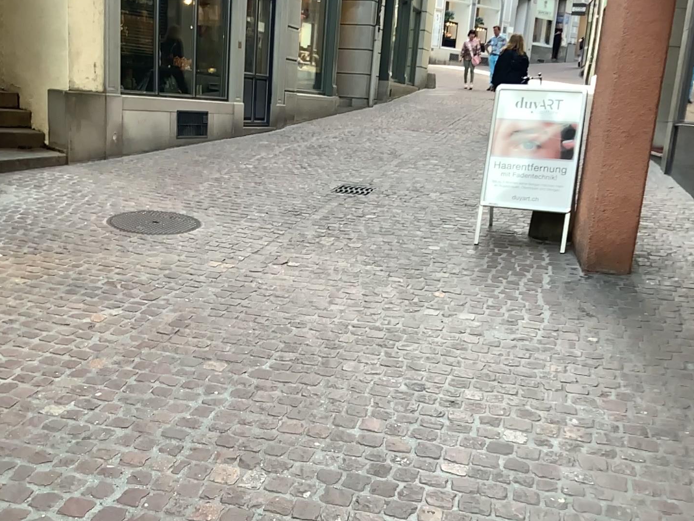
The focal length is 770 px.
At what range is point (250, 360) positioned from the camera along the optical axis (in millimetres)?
3555

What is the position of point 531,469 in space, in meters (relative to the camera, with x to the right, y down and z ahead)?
(0.65, 0.74, 2.75)

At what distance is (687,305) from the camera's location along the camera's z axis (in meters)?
4.52

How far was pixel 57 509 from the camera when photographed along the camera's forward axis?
2.36m

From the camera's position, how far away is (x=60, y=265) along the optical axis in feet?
15.6

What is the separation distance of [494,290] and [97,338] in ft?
7.61

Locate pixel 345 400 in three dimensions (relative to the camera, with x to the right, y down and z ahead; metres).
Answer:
(-0.01, 0.58, 3.20)

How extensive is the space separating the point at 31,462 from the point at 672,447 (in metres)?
2.33

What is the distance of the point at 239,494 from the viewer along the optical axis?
2.50 meters

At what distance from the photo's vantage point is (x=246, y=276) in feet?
15.6

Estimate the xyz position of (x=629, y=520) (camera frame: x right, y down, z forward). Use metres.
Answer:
(0.89, 0.82, 2.48)

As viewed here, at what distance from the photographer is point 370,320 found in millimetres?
4105

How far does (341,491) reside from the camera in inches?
101

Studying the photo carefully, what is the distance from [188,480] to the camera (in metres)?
2.56

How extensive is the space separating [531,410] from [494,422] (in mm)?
198

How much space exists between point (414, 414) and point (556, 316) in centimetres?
149
